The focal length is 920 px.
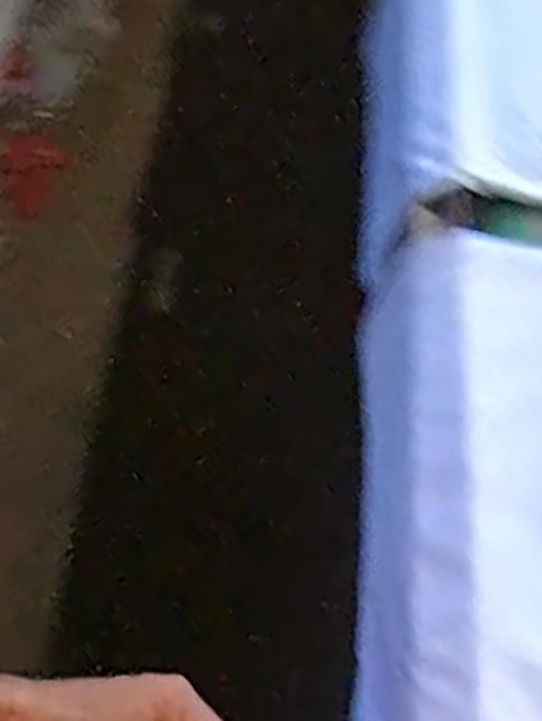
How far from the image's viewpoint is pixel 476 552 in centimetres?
75.5

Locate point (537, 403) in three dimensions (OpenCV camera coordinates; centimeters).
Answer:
(22.8, 3.4, 80.0)

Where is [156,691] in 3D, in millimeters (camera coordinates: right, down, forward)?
(-65, 185, 532)

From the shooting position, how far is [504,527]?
76.3 centimetres

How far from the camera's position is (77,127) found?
0.987 m

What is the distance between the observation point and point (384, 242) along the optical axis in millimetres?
963

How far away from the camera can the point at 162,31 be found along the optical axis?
1.032 meters

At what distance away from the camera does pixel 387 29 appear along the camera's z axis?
1.163 m

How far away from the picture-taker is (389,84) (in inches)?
44.95

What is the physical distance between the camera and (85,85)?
3.236 feet

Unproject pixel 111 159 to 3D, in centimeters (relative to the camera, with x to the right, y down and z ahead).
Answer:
(-18.1, -22.8, 101.3)

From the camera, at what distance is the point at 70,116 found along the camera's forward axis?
98.3cm
